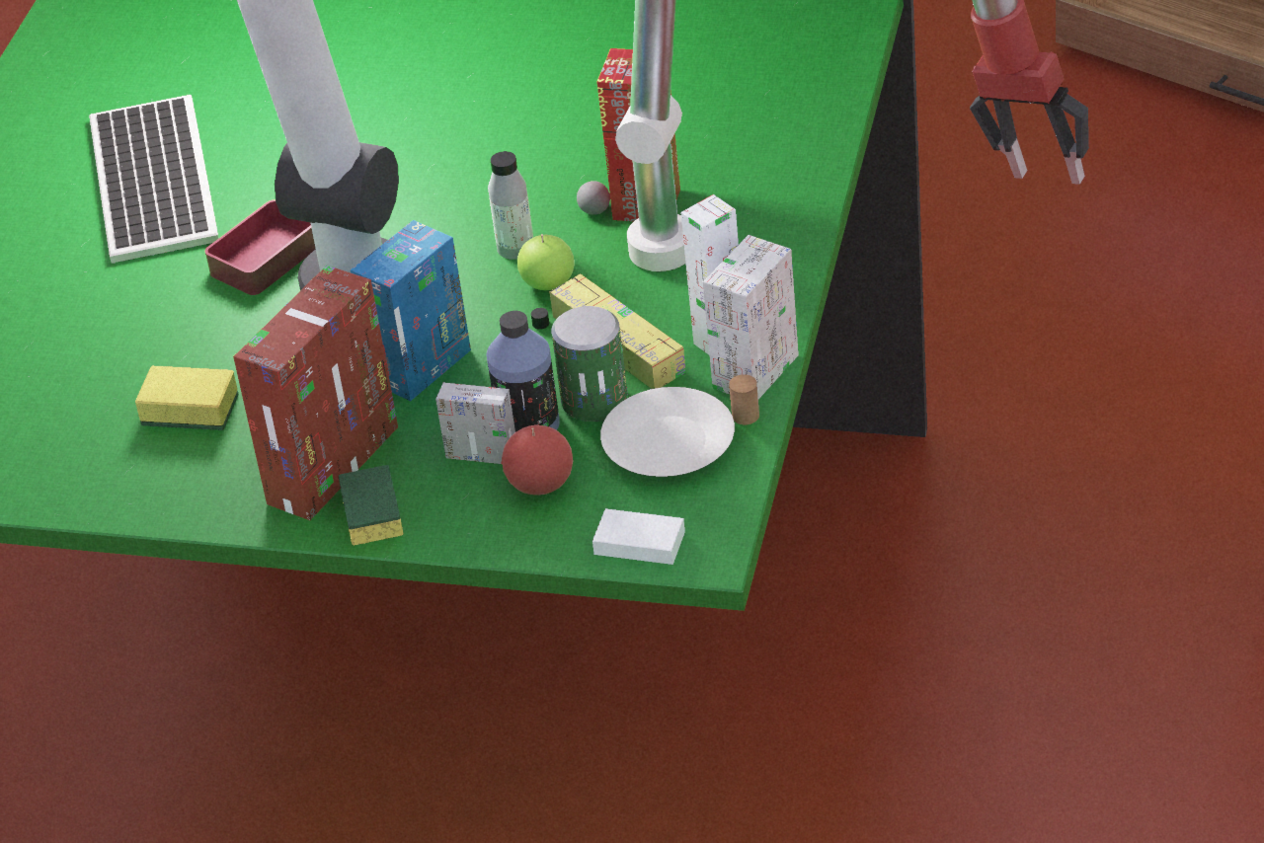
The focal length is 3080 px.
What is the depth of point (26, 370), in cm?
352.8
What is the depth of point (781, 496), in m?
4.396
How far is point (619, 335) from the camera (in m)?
3.327
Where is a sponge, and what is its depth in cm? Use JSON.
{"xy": [370, 504], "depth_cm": 326.1}
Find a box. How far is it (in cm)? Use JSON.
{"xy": [418, 306], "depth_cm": 337.3}
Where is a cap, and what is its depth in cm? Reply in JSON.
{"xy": [540, 318], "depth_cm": 349.2}
